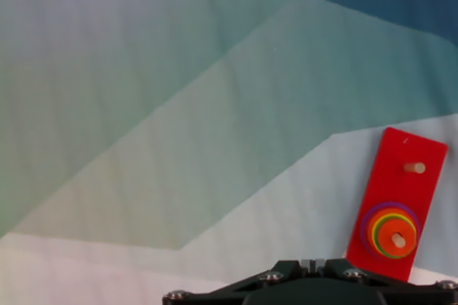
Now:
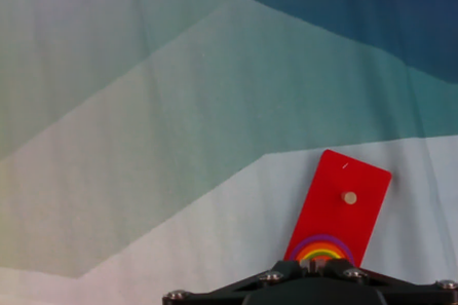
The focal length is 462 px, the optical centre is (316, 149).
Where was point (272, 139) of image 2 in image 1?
[338, 120]
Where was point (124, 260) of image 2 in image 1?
[218, 232]
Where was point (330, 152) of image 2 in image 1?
[391, 129]
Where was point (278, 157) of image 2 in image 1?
[345, 136]
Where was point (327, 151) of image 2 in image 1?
[388, 128]
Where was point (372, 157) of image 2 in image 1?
[429, 132]
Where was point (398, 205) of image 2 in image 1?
[454, 174]
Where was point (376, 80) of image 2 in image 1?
[429, 62]
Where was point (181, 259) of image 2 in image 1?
[266, 229]
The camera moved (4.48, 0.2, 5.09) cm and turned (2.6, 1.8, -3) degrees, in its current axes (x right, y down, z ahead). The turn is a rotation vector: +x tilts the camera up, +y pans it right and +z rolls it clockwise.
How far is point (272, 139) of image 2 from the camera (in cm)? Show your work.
Match in image 1: (338, 120)
Lens distortion: small
With the camera's turn undone = (338, 120) rotated by (-2.6, -1.8, 3) degrees = (324, 142)
Disparity in x = 324 − 272 = 52 px
Pixels from centre = 324 − 316 = 8 px
Depth = (focal length × move right − pixels from centre × move ahead) / disparity = (462 × 4.48 − 8 × 5.09) / 52 = (2069.76 − 40.72) / 52 = 2029.04 / 52 = 39.0 cm
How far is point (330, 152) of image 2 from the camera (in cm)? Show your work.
Match in image 1: (391, 129)
Lens distortion: small
With the camera's turn undone = (391, 129) rotated by (-2.6, -1.8, 3) degrees = (377, 154)
Disparity in x = 377 − 330 = 47 px
Pixels from centre = 377 − 316 = 61 px
Depth = (focal length × move right − pixels from centre × move ahead) / disparity = (462 × 4.48 − 61 × 5.09) / 47 = (2069.76 − 310.49) / 47 = 1759.27 / 47 = 37.4 cm
